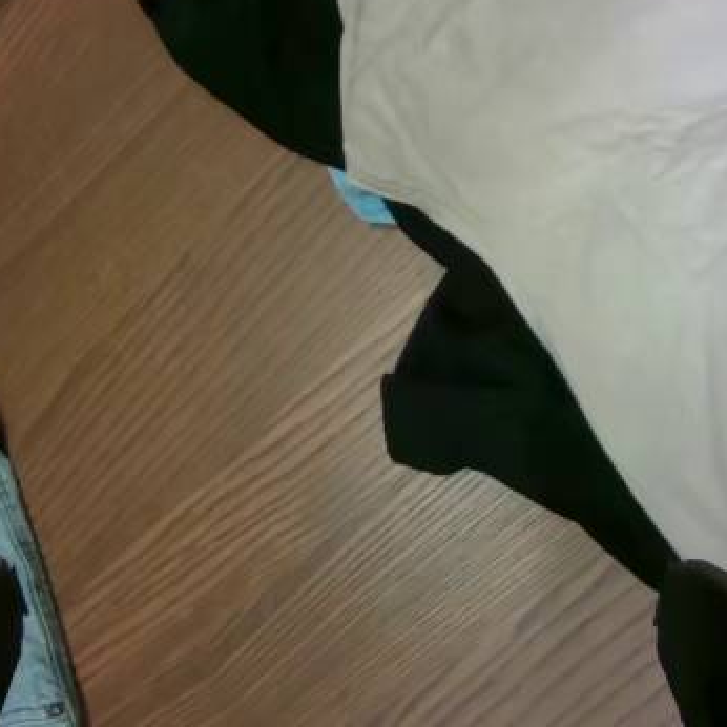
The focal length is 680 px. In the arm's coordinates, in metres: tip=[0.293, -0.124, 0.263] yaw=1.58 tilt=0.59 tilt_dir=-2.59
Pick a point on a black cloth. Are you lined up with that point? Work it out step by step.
Black cloth: at (482, 412)
Going straight down, the gripper lands at: (506, 452)
Offset right in the image ≈ -0.011 m
Offset up in the image ≈ 0.019 m
Image right, in the arm's axes = (cos(yaw), sin(yaw)) = (cos(1.58), sin(1.58)) = (-0.009, 1.000)
Image up, in the arm's axes = (-sin(yaw), cos(yaw)) = (-1.000, -0.009)
Move = offset right · image right + offset up · image up = -0.011 · (-0.009, 1.000) + 0.019 · (-1.000, -0.009) = (-0.019, -0.011) m
Target = tip + move = (0.293, -0.124) + (-0.019, -0.011) = (0.274, -0.135) m
Length of the move = √((-0.019)² + (-0.011)²) = 0.022 m
Lined up (within 0.02 m)? 0.022 ≥ 0.02, so no
